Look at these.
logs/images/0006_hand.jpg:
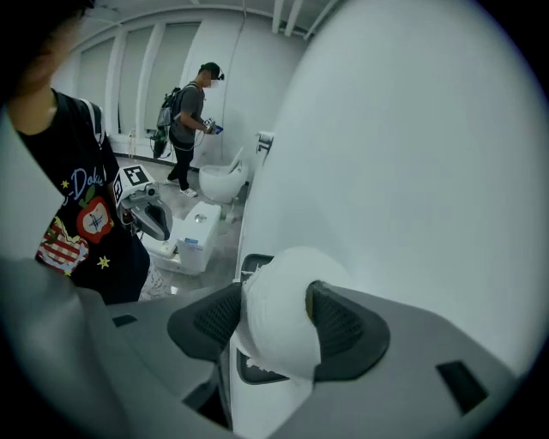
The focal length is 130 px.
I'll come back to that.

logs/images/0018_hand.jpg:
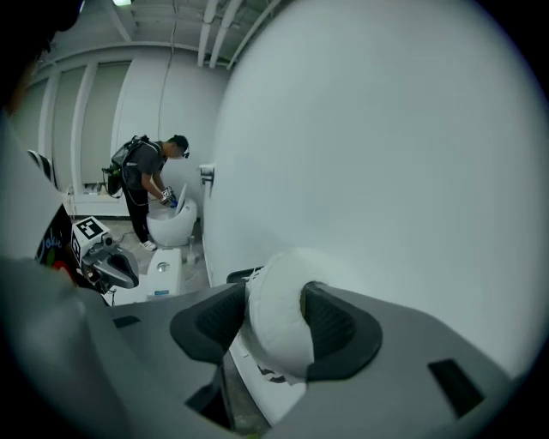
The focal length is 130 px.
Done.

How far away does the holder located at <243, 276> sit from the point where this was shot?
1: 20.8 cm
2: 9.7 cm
1
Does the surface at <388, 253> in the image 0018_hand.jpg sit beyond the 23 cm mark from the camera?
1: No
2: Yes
1
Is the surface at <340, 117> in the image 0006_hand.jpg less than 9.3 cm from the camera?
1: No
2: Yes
1
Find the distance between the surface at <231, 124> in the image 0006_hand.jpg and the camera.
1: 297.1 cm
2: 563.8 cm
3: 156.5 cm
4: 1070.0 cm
3
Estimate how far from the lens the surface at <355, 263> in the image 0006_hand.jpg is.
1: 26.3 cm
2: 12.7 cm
2
